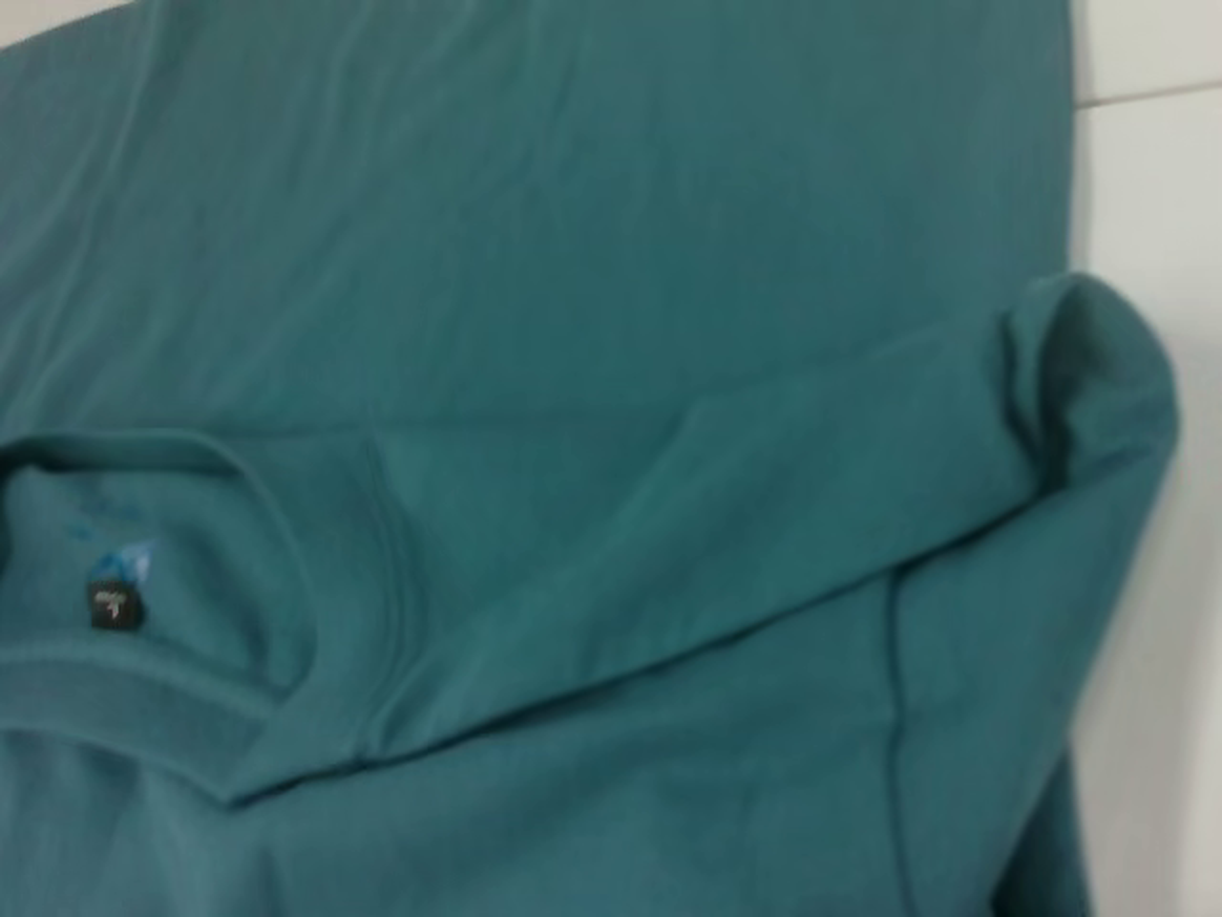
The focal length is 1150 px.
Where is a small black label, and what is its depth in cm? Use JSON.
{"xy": [117, 602], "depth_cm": 34.0}
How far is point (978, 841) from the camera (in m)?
0.223
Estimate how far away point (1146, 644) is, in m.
0.231
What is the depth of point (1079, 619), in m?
0.237
